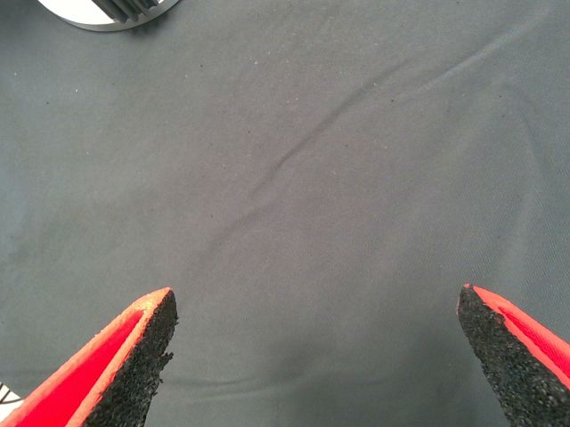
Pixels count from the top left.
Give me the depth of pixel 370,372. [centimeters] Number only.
18.7
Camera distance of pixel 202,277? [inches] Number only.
7.9
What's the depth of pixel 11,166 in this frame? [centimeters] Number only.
21.8
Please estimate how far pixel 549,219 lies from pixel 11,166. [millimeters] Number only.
321
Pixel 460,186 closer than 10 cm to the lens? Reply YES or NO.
NO
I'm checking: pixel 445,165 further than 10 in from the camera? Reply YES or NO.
NO
